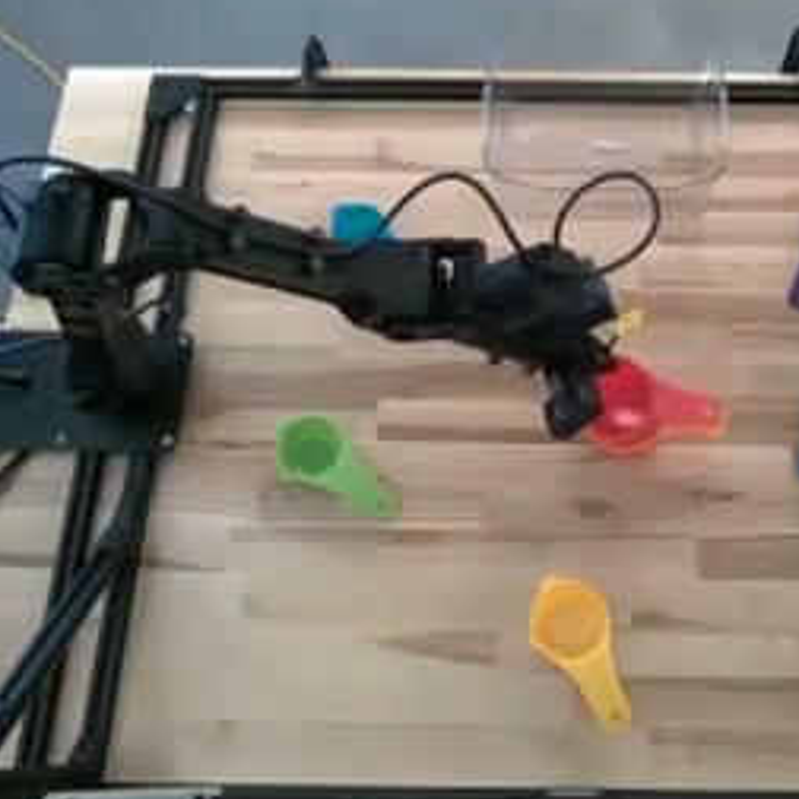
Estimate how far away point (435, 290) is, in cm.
80.3
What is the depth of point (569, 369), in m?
0.909
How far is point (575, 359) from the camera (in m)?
0.897
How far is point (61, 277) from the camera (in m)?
0.681
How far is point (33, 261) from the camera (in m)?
0.676
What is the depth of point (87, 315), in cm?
79.2
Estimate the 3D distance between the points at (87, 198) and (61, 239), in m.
0.036
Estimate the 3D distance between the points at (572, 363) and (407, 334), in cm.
16.7
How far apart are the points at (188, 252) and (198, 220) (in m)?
0.024
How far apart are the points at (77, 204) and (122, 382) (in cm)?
26.3
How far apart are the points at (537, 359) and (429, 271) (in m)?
0.146
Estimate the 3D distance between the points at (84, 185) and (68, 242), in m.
0.051
